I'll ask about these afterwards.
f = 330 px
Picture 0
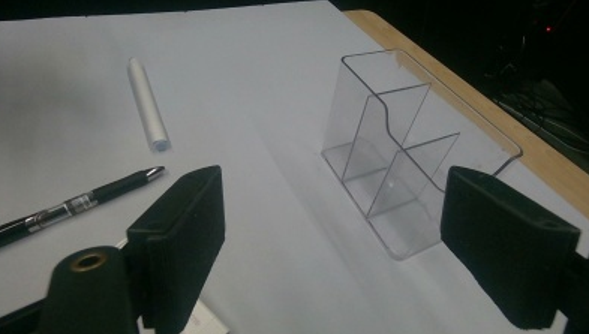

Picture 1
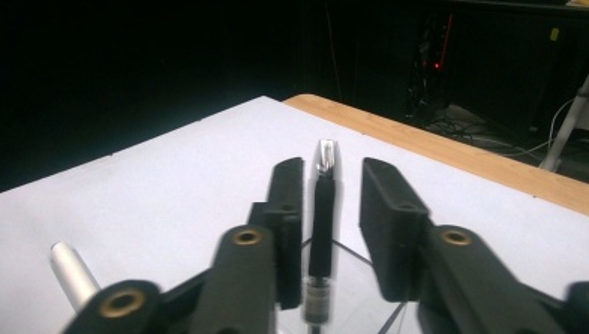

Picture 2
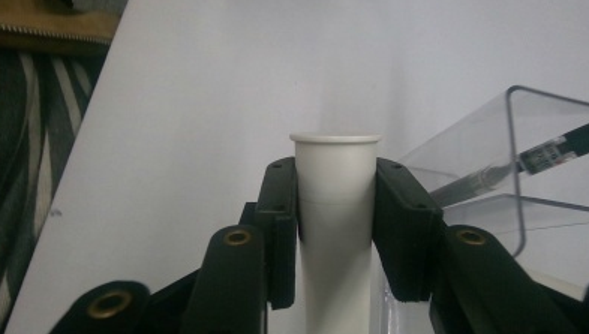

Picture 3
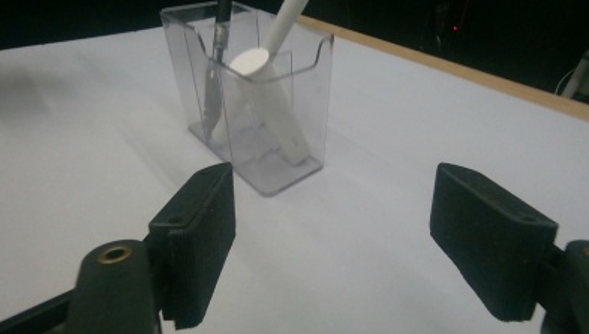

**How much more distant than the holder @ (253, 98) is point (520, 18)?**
by 1.300 meters

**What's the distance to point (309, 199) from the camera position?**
The depth is 0.229 meters.

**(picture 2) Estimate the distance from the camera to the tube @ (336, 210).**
Depth: 0.089 meters.

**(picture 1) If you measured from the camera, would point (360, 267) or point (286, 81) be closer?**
Point (360, 267) is in front.

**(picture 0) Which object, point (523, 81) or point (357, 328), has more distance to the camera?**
Point (523, 81) is farther.

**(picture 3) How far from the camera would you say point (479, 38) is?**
1.717 meters, roughly.

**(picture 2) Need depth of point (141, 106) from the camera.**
Approximately 0.195 meters.

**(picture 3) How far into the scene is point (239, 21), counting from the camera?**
Its depth is about 0.238 meters.

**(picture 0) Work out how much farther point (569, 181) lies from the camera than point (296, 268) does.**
Roughly 0.123 meters farther from the camera.

